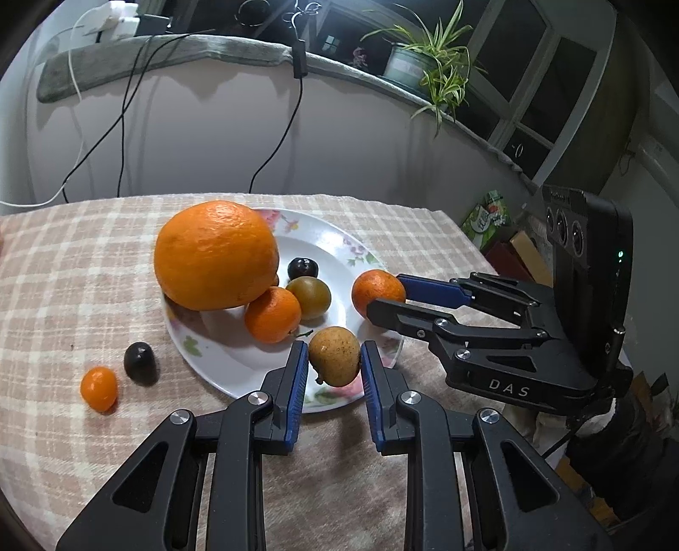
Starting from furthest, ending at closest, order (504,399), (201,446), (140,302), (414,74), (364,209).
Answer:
(414,74)
(364,209)
(140,302)
(504,399)
(201,446)

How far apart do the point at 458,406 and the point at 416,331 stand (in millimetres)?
115

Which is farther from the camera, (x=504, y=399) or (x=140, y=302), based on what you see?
(x=140, y=302)

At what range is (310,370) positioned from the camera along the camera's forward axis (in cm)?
15.8

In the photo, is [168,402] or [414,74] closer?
[168,402]

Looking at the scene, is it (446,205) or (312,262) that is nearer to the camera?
(312,262)

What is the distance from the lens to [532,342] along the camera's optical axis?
111mm

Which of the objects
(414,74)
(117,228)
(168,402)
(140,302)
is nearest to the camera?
(168,402)

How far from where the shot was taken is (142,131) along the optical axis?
0.278 meters

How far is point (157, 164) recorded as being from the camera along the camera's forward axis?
13.22 inches

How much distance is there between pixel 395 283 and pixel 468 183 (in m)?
0.700

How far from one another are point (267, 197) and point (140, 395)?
265mm

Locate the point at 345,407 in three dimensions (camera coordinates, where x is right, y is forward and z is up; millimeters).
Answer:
(7, 163, -85)

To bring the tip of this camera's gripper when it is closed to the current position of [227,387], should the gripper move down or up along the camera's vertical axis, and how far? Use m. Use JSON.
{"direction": "down", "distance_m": 0.019}

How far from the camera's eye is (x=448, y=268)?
35.2 centimetres

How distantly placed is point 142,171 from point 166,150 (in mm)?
58

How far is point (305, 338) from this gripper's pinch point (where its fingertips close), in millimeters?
62

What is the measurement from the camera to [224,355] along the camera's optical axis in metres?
0.141

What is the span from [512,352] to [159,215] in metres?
0.310

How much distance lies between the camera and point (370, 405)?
86 millimetres

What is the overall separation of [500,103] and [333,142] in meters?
1.701

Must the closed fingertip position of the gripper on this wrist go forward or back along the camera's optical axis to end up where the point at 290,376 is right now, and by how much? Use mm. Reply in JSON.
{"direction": "back", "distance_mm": 38}

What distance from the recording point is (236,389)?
12.0 centimetres

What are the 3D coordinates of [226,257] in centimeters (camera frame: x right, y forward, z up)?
(-4.9, 11.2, 1.1)

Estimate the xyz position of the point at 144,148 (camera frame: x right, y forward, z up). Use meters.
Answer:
(-0.313, 0.303, 0.220)

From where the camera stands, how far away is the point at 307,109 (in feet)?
1.249

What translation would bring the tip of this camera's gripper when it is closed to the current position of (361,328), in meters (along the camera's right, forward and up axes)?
(0.021, 0.068, -0.001)
